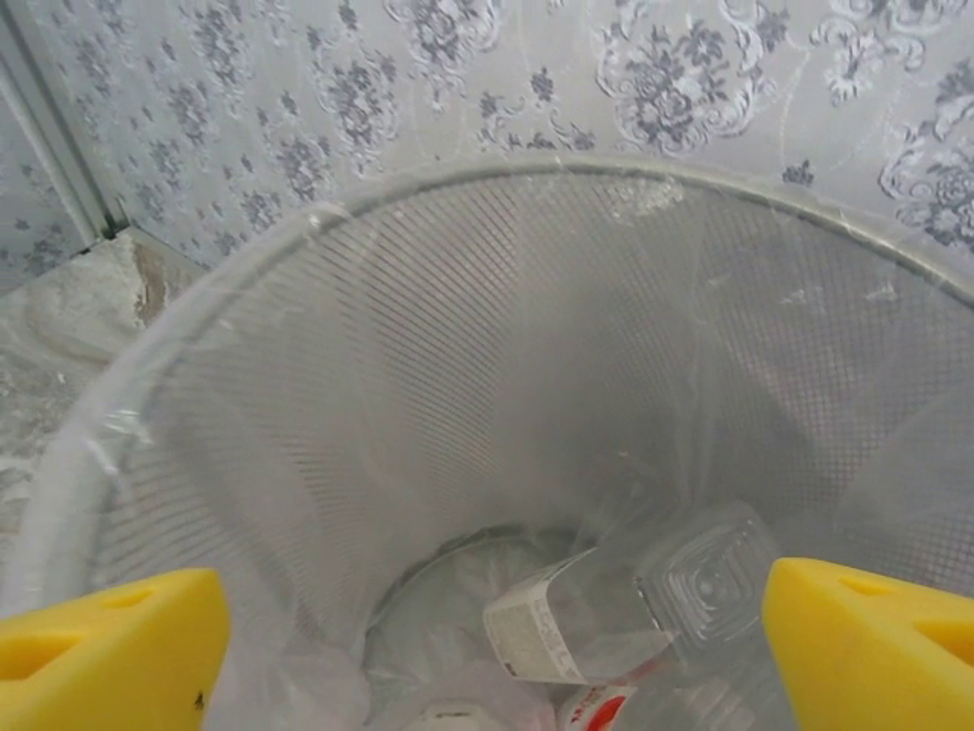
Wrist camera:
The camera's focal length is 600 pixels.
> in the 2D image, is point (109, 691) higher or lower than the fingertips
lower
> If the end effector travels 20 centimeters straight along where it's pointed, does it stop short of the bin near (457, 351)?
no
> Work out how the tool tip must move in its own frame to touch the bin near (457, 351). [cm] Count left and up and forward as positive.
(1.4, -3.0, 16.1)
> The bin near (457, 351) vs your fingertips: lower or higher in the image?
higher
